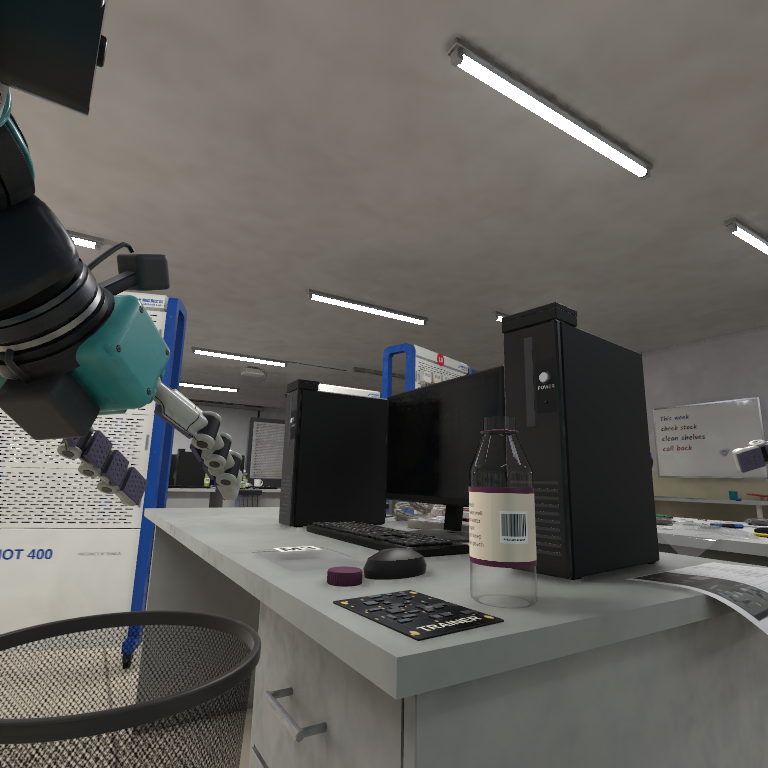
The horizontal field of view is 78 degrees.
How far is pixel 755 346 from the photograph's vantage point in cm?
541.3

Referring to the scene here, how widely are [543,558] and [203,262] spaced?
161.45 inches

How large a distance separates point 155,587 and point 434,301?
377.7 cm

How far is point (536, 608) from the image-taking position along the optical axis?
49.7 cm

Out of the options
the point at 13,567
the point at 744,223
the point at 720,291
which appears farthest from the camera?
the point at 720,291

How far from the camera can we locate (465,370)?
410.1 cm

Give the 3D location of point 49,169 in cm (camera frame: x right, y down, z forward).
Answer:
(-204.6, -131.2, 290.2)

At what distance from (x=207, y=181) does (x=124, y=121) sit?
563 mm

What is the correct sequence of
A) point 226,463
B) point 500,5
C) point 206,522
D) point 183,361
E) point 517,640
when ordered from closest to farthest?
point 226,463, point 517,640, point 206,522, point 500,5, point 183,361

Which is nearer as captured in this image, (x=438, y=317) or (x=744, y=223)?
(x=744, y=223)

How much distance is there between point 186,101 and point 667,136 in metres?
2.481

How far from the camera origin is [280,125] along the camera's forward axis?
98.15 inches

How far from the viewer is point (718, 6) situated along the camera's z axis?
5.978 feet

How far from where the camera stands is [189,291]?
4.777 metres

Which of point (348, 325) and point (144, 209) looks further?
point (348, 325)

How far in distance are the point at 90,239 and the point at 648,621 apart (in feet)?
14.151

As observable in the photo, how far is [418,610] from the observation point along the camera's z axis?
0.463 metres

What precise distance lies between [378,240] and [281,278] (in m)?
1.183

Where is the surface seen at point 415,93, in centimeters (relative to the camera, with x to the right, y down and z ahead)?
(15.0, -138.8, 226.6)

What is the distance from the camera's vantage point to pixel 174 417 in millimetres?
307

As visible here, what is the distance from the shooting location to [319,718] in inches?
20.75

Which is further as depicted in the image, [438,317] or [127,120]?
[438,317]

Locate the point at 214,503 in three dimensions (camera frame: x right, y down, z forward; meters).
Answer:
(-1.809, 1.275, 5.063)
